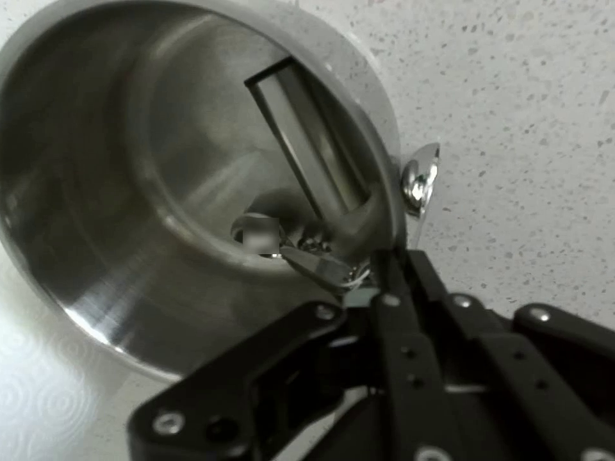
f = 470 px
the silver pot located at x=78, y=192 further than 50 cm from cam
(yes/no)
No.

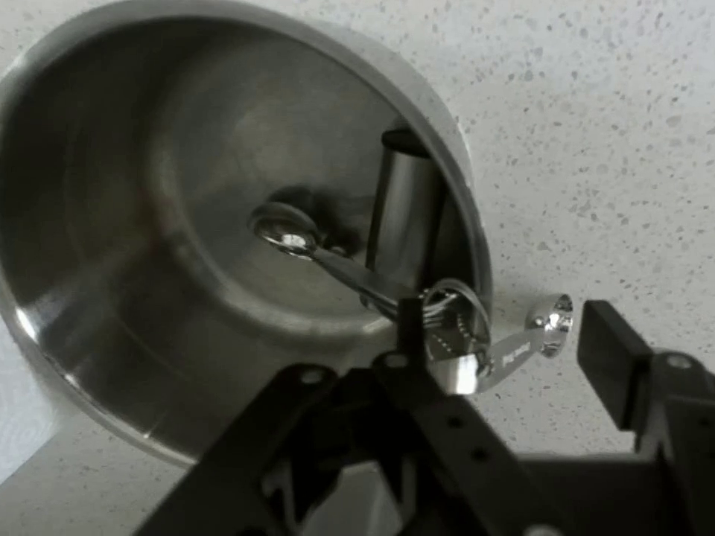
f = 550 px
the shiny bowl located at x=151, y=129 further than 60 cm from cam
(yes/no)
No.

